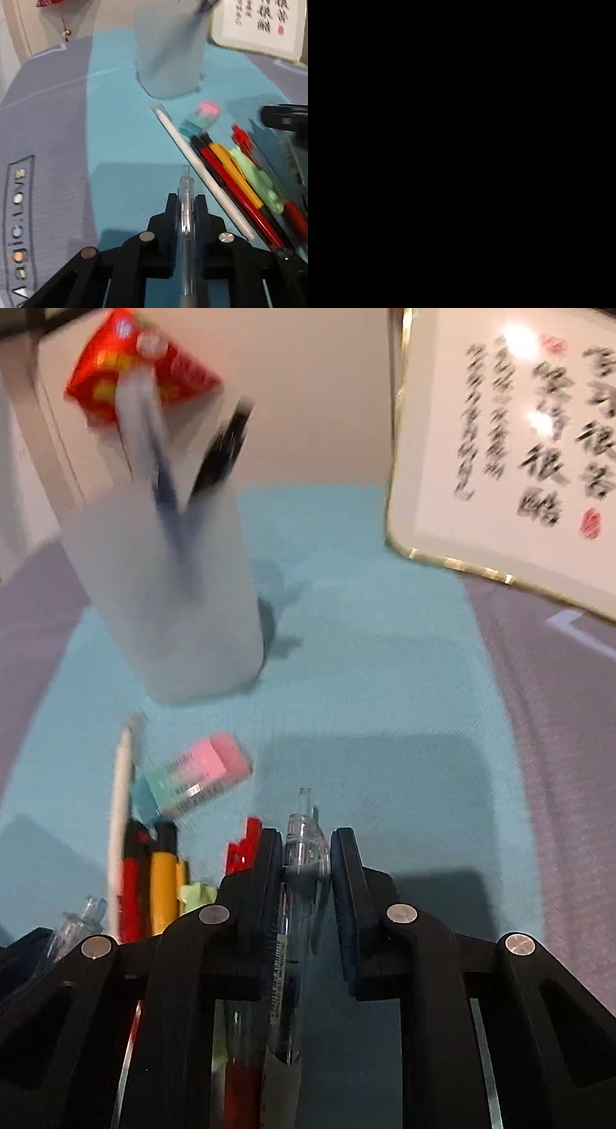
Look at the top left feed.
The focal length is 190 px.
pixel <160, 73> vs the white pen seen at <204, 173> nearer	the white pen seen at <204, 173>
the red pen seen at <237, 191> ↔ the white pen seen at <204, 173> distance	3 cm
estimated depth of pixel <147, 41>	15 cm
farther from camera (pixel <96, 60> vs pixel <191, 165>)	pixel <96, 60>
camera depth of the red pen seen at <237, 191>	13 cm
